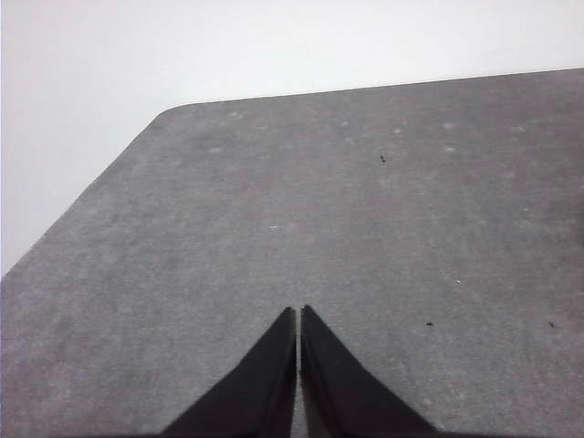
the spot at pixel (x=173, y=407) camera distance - 23.3 cm
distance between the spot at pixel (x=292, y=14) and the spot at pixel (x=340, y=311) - 51.6 cm
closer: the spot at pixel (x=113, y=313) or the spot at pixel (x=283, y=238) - the spot at pixel (x=113, y=313)
